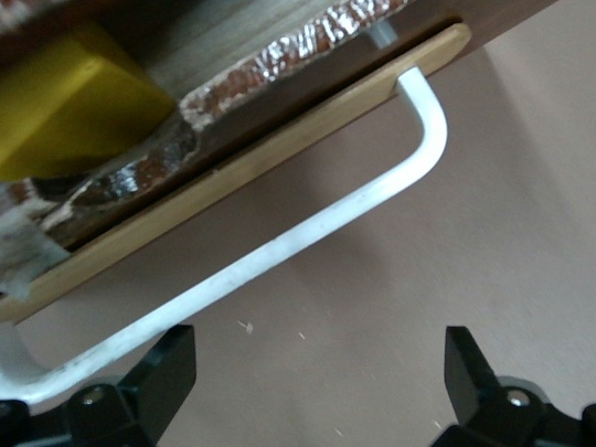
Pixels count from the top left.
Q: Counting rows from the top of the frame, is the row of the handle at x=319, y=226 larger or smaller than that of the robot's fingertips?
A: The row number is smaller for the handle at x=319, y=226.
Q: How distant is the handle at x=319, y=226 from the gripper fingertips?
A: Looks like 5.7 cm.
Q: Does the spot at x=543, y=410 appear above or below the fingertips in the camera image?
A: The spot at x=543, y=410 appears below the fingertips in the camera image.
